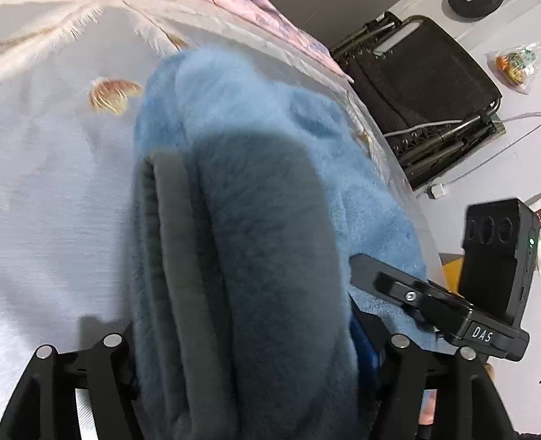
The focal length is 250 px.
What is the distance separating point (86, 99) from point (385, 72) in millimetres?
991

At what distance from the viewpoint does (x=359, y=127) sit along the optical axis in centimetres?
49.8

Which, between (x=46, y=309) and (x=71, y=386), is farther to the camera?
(x=46, y=309)

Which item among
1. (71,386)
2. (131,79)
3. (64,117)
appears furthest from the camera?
(131,79)

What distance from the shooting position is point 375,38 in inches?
30.15

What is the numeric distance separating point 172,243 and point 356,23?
3.863 ft

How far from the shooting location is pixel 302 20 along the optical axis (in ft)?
2.543

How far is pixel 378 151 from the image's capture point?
508 millimetres

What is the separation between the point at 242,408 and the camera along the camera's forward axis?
2.37 inches

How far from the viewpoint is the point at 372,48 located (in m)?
0.789

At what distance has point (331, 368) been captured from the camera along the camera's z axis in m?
0.062

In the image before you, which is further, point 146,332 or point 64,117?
point 64,117

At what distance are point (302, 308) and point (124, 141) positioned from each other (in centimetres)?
16.3

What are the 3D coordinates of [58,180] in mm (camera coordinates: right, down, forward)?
(-122, -24, 108)

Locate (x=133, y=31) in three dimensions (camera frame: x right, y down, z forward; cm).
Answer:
(-16.6, -24.1, 21.8)

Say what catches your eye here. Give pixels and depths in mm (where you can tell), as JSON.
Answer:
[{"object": "grey ribbed hem", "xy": [173, 265], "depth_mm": 71}, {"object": "pale bed sheet", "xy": [9, 203]}, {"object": "blue fleece garment", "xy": [239, 129]}, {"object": "plastic bag", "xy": [521, 65]}]

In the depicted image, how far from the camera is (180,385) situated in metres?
0.061

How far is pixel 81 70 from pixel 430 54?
1042mm
